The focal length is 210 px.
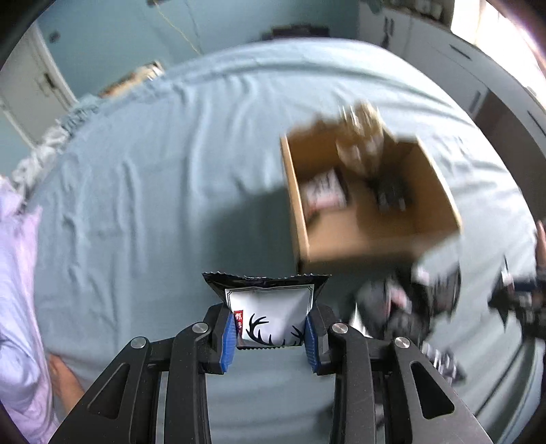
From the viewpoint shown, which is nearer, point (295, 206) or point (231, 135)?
point (295, 206)

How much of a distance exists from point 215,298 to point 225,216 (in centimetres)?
9.9

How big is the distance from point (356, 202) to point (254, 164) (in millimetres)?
146

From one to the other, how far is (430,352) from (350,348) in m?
0.20

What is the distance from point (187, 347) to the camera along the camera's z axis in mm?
64

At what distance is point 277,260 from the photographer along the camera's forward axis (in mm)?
228

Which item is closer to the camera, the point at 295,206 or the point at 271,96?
the point at 295,206

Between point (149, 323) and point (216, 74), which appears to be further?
point (216, 74)

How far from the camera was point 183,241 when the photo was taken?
24.6 cm

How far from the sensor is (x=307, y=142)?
208 millimetres

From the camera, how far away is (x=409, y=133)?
29.5 centimetres

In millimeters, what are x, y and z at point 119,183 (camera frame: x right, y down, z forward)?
(-277, -90, 306)

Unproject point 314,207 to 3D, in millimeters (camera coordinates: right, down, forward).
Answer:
(47, -27, 222)

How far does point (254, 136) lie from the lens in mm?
311

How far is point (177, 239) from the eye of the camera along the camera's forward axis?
0.25m

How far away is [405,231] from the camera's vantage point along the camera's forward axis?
22.5 centimetres

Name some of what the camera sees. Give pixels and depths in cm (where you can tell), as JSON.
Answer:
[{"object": "lilac cloth", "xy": [14, 273]}, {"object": "open cardboard box", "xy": [369, 236], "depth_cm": 22.8}, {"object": "black-and-white snack packet", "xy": [268, 307], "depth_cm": 9.5}]

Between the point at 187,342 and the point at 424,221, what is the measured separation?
0.855 feet
